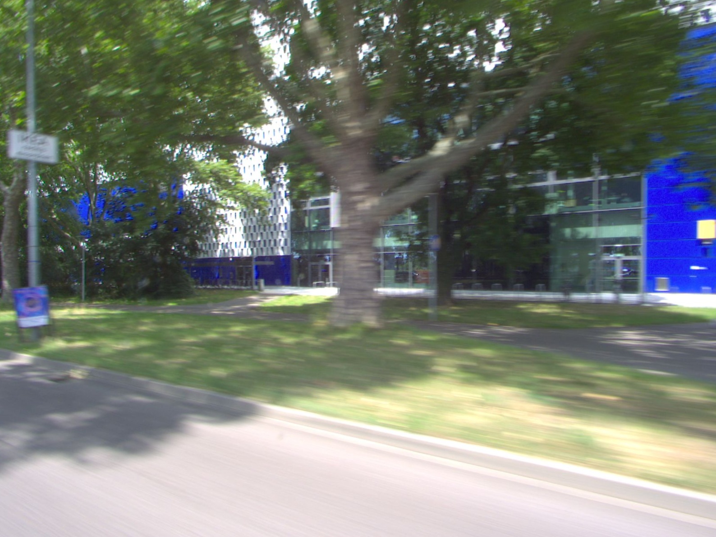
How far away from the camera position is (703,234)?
26.3 metres

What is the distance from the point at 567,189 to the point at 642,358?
24.3m

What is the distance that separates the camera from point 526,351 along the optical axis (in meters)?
8.97

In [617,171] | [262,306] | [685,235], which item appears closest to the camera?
[617,171]

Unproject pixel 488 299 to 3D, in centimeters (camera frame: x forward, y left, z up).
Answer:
(2630, -769, -176)

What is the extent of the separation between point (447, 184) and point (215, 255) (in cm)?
3161

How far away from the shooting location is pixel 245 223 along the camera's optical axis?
4679cm

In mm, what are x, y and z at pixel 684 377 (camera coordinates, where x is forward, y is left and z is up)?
(6745, -4892, -1566)

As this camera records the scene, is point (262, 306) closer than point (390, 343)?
No

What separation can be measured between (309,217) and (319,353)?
35.3 m

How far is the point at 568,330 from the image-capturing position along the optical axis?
45.1 feet

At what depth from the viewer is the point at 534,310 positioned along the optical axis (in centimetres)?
1970

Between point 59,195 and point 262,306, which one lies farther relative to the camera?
point 59,195

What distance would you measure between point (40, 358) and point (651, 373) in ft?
34.7

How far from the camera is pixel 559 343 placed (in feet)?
34.9

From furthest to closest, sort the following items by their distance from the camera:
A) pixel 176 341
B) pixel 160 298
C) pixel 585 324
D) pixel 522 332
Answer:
pixel 160 298 > pixel 585 324 > pixel 522 332 > pixel 176 341

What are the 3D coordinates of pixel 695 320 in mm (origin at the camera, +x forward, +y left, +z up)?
(15569, -11643, -1728)

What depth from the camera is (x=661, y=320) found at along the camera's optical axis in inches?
619

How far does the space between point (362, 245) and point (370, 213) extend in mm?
731

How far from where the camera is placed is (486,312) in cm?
1897

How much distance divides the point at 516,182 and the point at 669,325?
9031mm

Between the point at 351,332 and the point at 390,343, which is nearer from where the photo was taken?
the point at 390,343

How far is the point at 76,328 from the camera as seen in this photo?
11.4 metres
